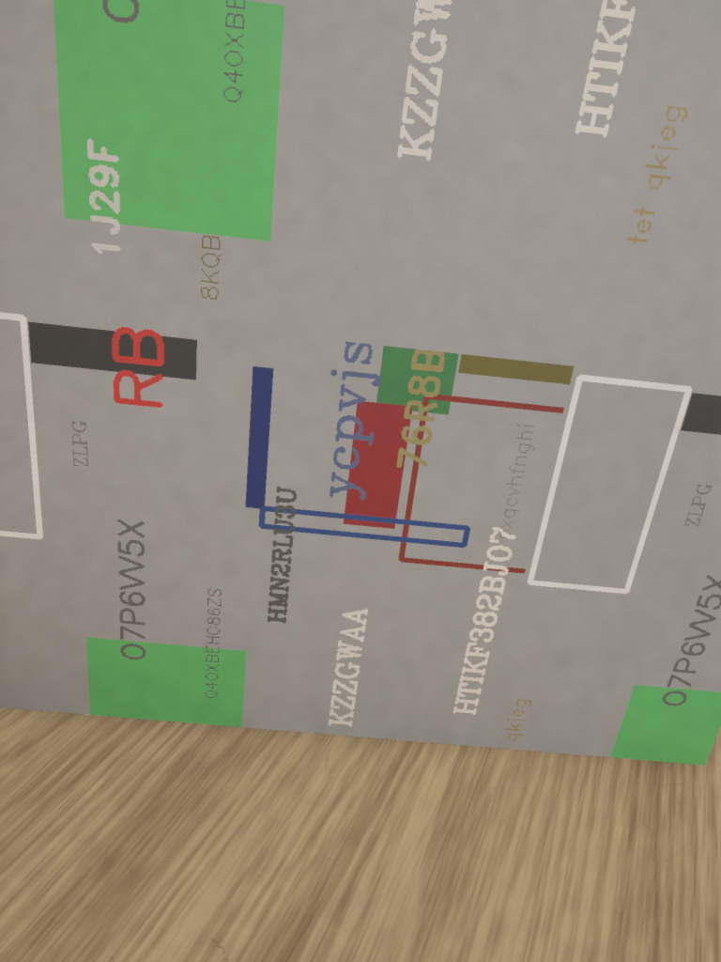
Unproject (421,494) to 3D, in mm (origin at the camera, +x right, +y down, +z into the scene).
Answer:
(14, 3, 173)

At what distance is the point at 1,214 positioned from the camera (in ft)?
0.48

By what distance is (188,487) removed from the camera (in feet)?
0.56

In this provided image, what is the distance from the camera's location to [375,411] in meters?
0.17

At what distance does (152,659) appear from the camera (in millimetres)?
193

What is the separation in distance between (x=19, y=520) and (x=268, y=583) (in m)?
0.06

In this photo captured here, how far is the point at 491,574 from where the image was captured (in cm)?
18.2

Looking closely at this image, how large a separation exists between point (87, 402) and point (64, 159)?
0.156 ft

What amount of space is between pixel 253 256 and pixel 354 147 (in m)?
0.03

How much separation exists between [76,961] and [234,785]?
0.163 ft

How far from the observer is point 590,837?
0.603 ft

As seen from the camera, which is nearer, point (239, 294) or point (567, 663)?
point (239, 294)

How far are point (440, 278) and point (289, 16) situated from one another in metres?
0.05

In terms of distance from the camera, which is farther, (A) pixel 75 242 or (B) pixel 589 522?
(B) pixel 589 522

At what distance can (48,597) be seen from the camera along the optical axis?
0.606 ft

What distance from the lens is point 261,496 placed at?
0.17 m

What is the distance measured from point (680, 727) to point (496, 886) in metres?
0.07

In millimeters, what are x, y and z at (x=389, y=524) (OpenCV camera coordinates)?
(7, 10, 176)

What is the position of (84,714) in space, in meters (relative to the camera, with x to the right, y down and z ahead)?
(-0.071, 0.060, 0.201)

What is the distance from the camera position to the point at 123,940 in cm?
14.9

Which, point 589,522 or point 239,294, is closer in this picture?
point 239,294
